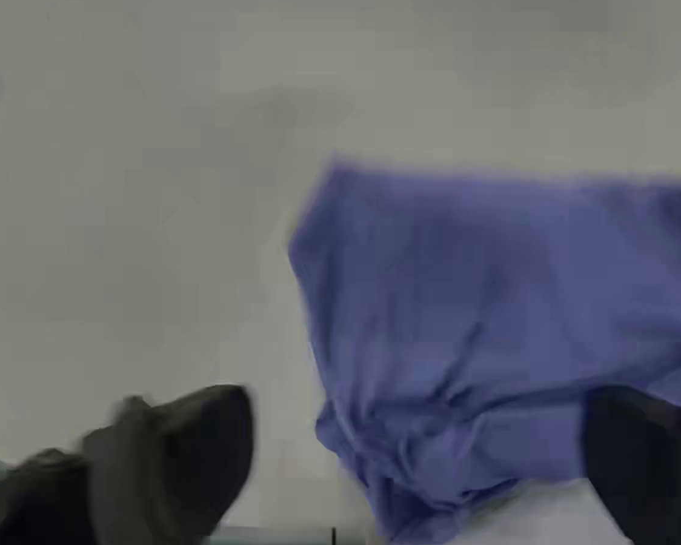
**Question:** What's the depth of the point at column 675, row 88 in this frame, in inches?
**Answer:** 7.5

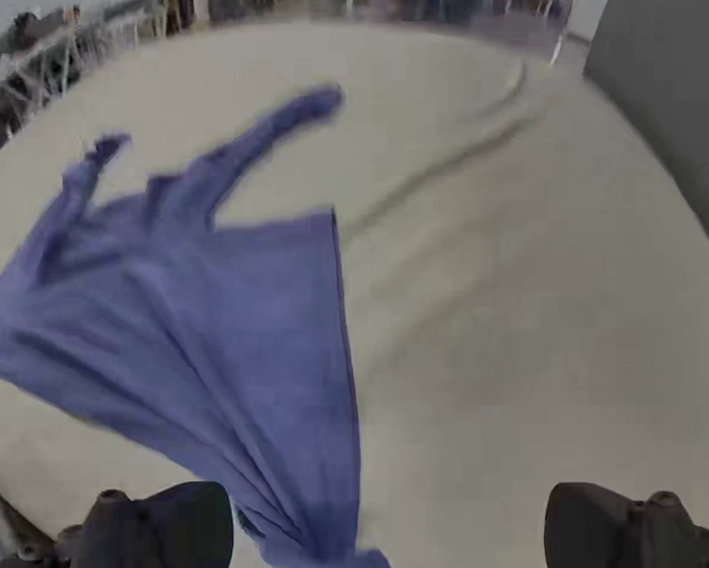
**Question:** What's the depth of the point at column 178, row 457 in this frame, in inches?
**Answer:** 9.3

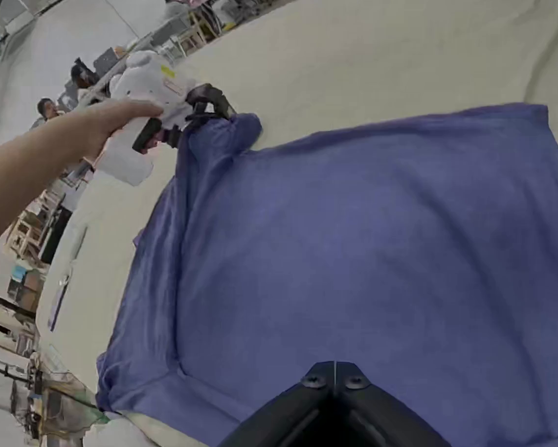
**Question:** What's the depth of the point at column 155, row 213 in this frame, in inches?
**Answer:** 17.7

